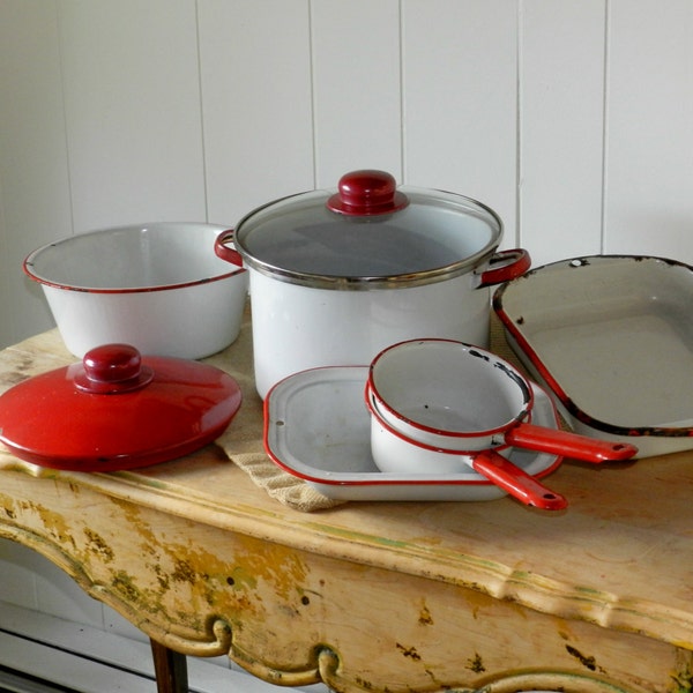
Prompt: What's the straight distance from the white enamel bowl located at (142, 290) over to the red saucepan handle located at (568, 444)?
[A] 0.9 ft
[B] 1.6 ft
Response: [B] 1.6 ft

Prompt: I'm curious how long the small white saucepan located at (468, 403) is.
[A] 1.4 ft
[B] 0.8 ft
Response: [B] 0.8 ft

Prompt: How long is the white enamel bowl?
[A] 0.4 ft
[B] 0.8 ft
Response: [B] 0.8 ft

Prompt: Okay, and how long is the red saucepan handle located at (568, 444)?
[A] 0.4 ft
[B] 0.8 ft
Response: [A] 0.4 ft

